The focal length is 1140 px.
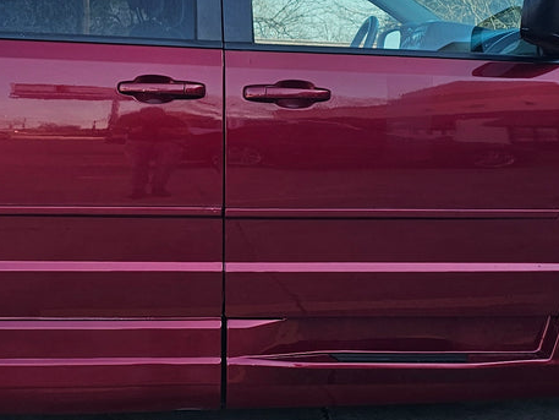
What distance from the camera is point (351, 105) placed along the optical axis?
372cm

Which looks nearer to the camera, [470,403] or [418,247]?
[418,247]

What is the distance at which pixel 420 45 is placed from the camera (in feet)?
12.8

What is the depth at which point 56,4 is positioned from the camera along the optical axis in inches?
145

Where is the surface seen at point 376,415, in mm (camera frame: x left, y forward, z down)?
(-366, 4409, 786)

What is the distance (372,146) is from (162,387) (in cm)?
104

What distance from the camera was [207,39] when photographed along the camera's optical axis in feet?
12.2

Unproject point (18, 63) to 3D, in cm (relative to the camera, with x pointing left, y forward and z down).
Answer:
(83, 358, -47)

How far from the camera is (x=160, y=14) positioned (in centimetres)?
374

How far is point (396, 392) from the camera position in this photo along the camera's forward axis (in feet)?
12.8

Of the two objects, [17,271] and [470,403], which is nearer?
[17,271]

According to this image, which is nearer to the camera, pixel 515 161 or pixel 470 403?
pixel 515 161

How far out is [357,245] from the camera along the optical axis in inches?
148

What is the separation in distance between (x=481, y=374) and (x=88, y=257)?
138 centimetres

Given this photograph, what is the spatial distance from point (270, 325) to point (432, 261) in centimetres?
57

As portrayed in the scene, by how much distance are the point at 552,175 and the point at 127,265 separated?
4.70 feet

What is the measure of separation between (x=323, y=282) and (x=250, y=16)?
907 millimetres

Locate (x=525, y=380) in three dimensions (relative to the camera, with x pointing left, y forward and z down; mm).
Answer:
(-831, 3967, 579)

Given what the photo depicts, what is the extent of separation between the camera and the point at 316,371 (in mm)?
3817

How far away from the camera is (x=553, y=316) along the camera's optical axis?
13.0ft

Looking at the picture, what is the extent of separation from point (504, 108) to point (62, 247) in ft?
4.97
